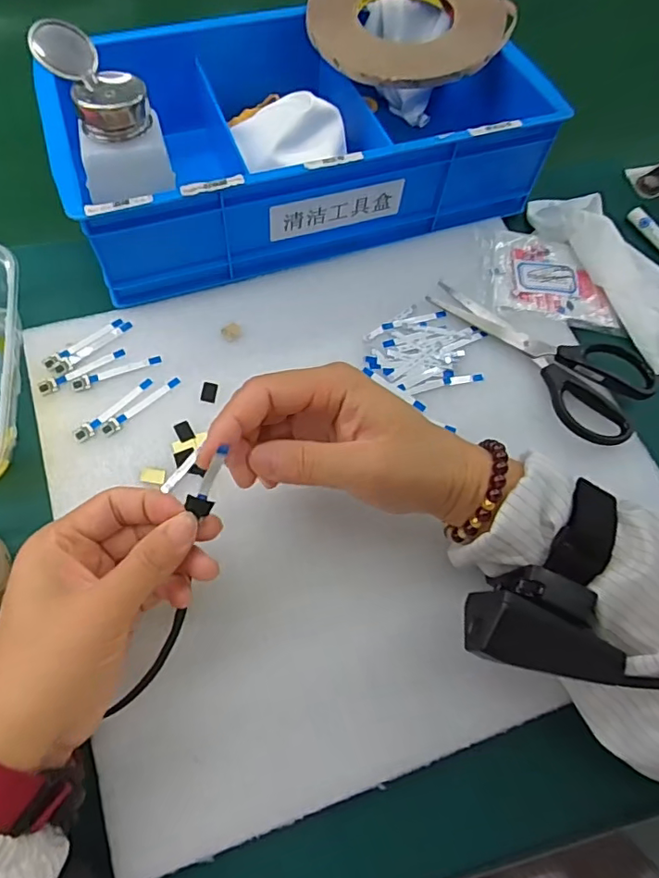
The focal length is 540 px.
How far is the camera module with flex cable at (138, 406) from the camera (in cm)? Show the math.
Endpoints: (103, 433), (180, 380)
True span: about 6.2 cm
Span in the image = sqrt((180 - 103)^2 + (433 - 380)^2) = 93 px
Depth = focal length * true span / span in the image = 540 * 6.2 / 93 = 36.0 cm
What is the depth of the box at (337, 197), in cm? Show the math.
Endpoints: (61, 208), (557, 87)
True span: about 39.5 cm
Span in the image = sqrt((557 - 61)^2 + (208 - 87)^2) = 511 px
Depth = focal length * true span / span in the image = 540 * 39.5 / 511 = 41.7 cm
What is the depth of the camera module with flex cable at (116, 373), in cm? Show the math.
Endpoints: (71, 386), (161, 358)
True span: about 6.4 cm
Span in the image = sqrt((161 - 71)^2 + (386 - 358)^2) = 94 px
Depth = focal length * true span / span in the image = 540 * 6.4 / 94 = 36.8 cm
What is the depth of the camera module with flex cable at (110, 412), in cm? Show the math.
Endpoints: (75, 439), (153, 382)
True span: about 6.3 cm
Span in the image = sqrt((153 - 75)^2 + (439 - 382)^2) = 97 px
Depth = focal length * true span / span in the image = 540 * 6.3 / 97 = 35.1 cm
